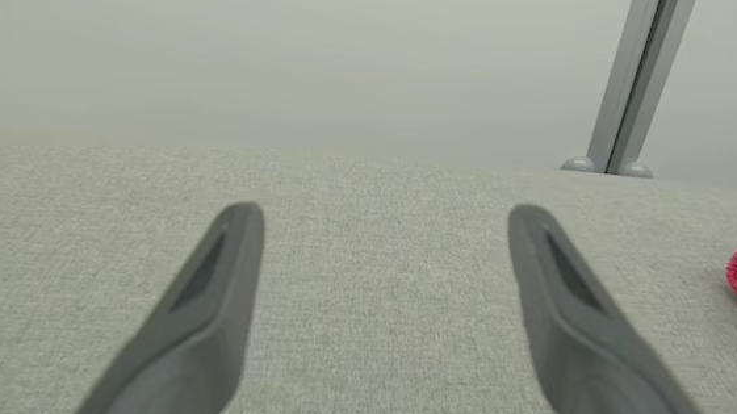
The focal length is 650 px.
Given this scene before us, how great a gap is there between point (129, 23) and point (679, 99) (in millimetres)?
615

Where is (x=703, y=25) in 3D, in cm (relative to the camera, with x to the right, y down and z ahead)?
(36.1, -19.6, 66.6)

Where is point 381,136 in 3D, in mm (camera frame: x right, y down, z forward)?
(16, -83, 746)

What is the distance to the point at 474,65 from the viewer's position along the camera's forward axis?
69.8cm

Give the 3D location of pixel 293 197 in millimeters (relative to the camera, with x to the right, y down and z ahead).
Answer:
(-43, -6, 382)

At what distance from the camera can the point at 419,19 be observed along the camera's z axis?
2.214ft

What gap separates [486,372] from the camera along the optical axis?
0.265 meters

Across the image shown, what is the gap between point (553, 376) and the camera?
0.082m

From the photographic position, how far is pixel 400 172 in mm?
425

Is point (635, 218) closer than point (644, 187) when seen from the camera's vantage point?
Yes

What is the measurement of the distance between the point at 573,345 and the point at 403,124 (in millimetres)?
674

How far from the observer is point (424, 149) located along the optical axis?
75.0cm

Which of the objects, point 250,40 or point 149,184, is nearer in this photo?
point 149,184

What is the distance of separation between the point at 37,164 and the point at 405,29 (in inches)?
15.91

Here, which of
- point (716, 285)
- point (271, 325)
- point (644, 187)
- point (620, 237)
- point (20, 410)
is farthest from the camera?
point (644, 187)

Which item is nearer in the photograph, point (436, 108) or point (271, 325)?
point (271, 325)

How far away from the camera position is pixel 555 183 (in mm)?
430

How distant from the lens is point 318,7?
675mm

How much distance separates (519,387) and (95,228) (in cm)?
22.5

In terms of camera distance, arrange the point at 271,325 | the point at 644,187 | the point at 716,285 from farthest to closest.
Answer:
the point at 644,187
the point at 716,285
the point at 271,325

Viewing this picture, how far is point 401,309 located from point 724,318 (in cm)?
15.7

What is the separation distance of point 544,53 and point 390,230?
41.9 cm

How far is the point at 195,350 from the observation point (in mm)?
79
